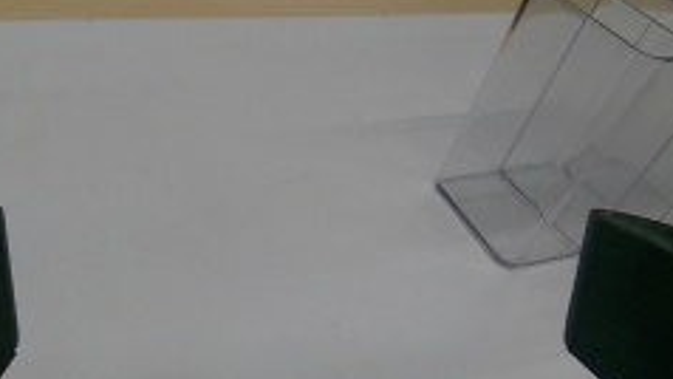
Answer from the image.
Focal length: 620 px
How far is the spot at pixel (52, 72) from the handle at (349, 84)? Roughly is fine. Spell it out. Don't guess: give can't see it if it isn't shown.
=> can't see it
